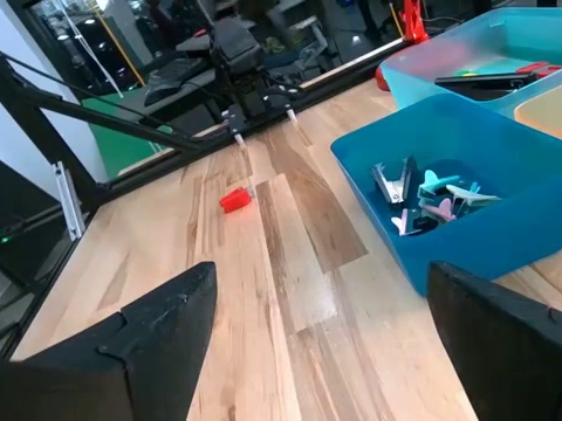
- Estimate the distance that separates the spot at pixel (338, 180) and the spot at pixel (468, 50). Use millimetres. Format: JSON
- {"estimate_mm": 290}
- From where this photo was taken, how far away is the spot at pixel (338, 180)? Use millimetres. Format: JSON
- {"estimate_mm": 451}
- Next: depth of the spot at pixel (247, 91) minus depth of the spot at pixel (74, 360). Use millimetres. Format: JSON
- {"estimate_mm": 646}
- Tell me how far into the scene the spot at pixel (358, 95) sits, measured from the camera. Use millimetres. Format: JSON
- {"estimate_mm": 659}
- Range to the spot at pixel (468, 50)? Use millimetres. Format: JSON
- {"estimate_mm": 533}
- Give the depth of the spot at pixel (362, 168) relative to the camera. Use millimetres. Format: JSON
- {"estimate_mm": 388}
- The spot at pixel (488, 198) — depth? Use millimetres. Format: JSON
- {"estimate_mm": 257}
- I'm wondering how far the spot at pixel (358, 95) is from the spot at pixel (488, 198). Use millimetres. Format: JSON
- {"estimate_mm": 446}
